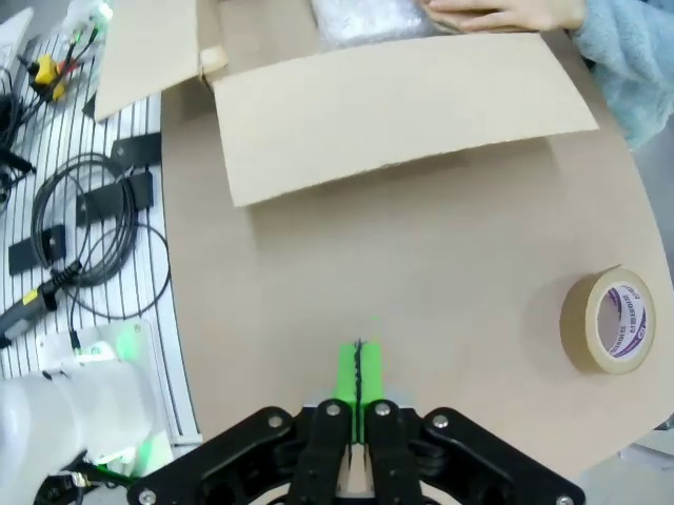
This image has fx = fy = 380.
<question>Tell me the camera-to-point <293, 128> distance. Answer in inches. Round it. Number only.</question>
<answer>11</answer>
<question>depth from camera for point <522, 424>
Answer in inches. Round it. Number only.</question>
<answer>13</answer>
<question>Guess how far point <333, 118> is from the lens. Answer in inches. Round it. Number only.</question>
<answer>11</answer>
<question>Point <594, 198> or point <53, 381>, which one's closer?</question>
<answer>point <53, 381></answer>
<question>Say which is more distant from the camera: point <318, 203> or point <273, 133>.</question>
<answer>point <318, 203></answer>
